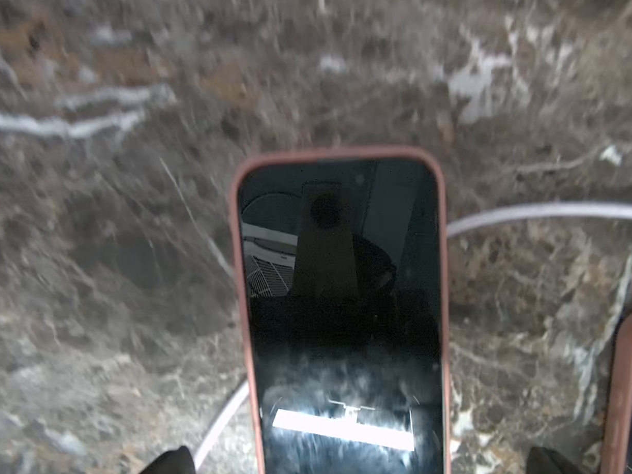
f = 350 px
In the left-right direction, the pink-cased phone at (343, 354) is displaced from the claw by 0.6 centimetres left.
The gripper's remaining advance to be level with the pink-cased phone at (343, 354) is 4.1 centimetres.
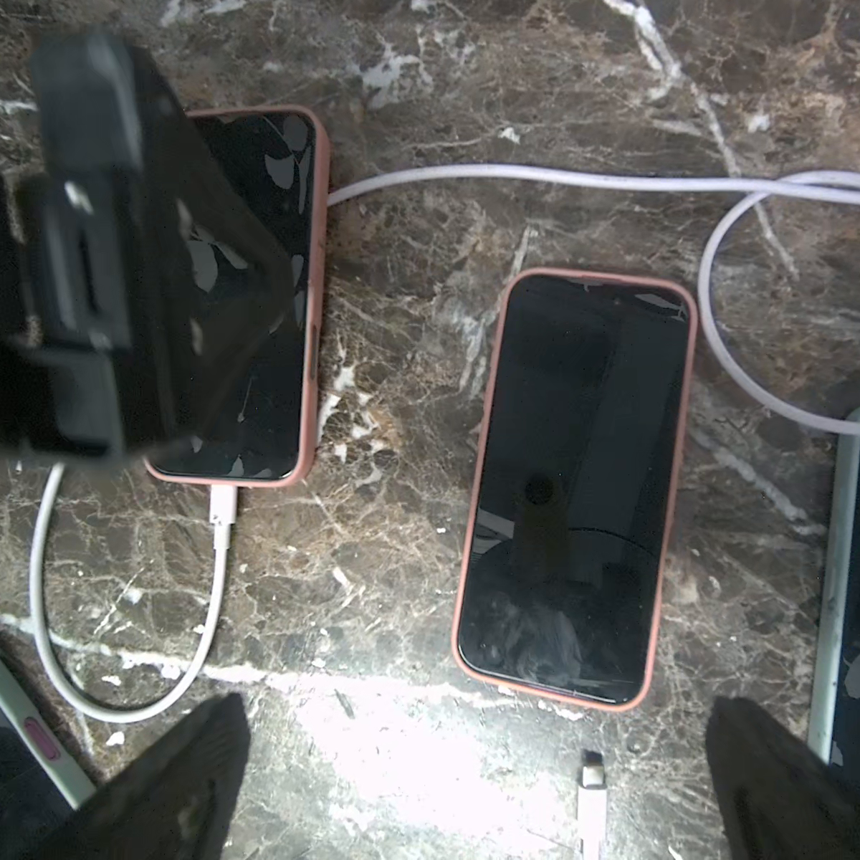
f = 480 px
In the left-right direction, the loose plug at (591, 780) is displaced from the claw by 4.5 centimetres right.
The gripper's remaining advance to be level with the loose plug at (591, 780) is 4.6 centimetres.
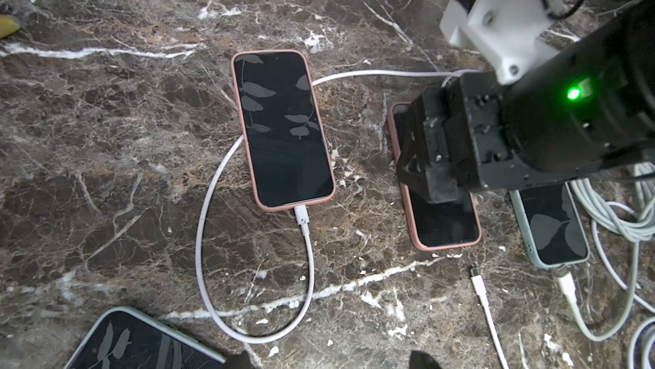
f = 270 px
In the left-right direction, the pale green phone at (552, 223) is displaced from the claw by 24.2 centimetres right.
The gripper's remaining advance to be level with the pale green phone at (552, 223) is 19.3 centimetres.
